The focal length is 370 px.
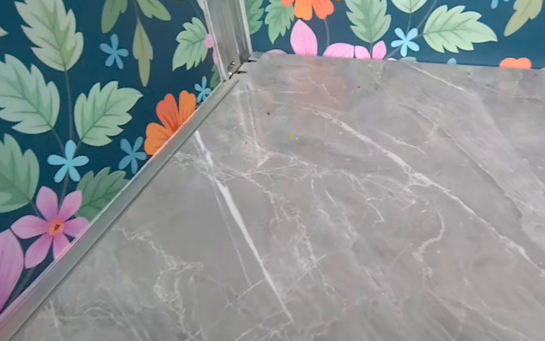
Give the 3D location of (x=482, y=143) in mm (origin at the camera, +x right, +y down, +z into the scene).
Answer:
(168, -20, 278)

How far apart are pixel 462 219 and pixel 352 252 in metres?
0.075

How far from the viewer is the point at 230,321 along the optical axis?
205mm

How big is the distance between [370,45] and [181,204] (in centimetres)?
29.5

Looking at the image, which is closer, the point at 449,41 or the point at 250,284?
the point at 250,284

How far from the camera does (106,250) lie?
263mm

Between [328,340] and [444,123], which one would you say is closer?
[328,340]

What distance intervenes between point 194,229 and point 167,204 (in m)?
0.036

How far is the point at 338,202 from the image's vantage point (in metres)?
0.257

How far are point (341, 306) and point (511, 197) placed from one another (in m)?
0.137

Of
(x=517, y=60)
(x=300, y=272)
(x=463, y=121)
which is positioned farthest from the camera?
(x=517, y=60)

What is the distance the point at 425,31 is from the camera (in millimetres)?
409

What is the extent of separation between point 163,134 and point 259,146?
15.8cm

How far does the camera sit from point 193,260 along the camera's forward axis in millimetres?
242

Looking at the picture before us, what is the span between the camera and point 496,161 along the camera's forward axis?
0.261 meters

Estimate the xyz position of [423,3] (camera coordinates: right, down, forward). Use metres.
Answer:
(0.167, -0.172, 0.393)

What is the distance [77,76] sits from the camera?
0.339 meters

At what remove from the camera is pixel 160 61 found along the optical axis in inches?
16.63

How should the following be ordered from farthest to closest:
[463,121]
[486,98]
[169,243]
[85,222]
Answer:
[85,222] → [486,98] → [463,121] → [169,243]

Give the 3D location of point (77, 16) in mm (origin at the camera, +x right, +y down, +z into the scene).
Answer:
(-154, -117, 334)

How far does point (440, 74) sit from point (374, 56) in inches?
4.07

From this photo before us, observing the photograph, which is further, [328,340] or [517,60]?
[517,60]

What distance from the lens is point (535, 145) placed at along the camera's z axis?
266 mm
